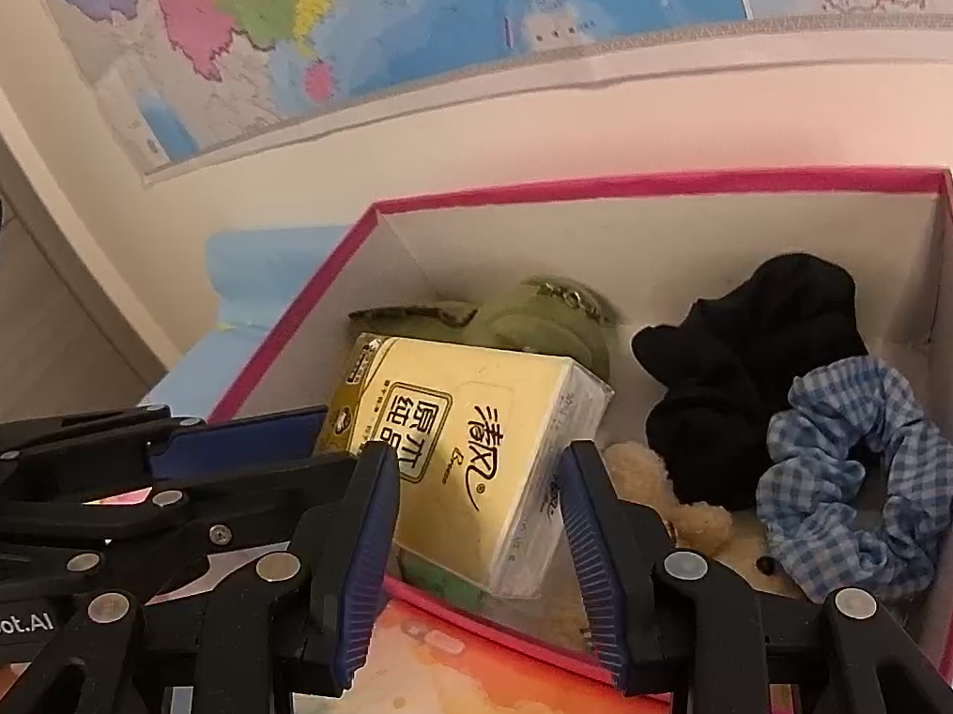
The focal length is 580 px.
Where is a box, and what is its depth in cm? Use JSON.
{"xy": [477, 426], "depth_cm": 13.2}
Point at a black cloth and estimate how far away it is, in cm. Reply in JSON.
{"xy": [728, 367], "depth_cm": 19.7}
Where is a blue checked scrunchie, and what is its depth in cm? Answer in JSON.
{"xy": [853, 401], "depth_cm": 16.1}
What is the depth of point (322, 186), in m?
0.449
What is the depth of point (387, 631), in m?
0.173
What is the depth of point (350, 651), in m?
0.076
